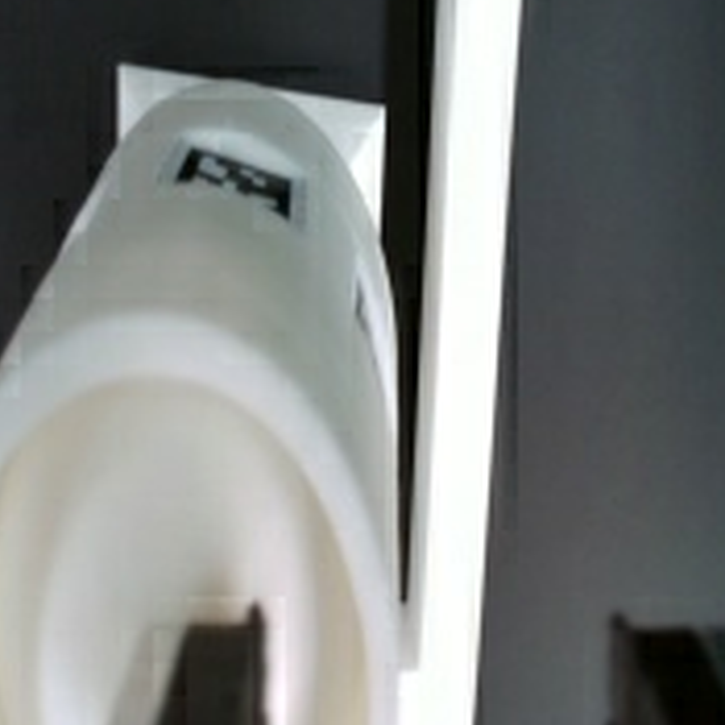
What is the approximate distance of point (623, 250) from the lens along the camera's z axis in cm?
24.1

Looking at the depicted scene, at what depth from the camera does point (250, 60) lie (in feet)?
0.722

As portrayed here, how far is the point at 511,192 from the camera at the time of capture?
23.4 cm

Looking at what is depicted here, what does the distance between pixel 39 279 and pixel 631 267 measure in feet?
0.688

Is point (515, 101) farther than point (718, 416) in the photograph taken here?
No

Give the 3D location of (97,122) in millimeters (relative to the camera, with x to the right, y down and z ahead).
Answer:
(-87, -44, 218)

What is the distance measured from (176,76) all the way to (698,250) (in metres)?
0.193

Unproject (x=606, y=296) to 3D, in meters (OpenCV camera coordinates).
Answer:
(0.092, -0.014, 0.243)

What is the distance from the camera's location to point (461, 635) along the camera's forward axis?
0.740 feet

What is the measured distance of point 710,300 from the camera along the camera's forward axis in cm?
24.7

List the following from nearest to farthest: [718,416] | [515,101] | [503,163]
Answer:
[503,163] < [515,101] < [718,416]

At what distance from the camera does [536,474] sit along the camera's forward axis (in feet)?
0.820

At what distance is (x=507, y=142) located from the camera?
20.1 centimetres

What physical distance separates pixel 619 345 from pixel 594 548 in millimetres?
47

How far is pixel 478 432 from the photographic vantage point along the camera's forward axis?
21.5 cm

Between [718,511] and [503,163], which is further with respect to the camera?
[718,511]

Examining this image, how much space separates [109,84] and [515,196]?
14.0 cm

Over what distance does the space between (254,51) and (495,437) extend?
0.384 feet

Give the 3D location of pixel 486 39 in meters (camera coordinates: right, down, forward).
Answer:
(0.038, -0.055, 0.196)

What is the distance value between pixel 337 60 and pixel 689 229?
13.7 centimetres

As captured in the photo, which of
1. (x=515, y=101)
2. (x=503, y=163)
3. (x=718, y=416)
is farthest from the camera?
(x=718, y=416)

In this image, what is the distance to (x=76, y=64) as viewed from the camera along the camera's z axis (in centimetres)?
21.5
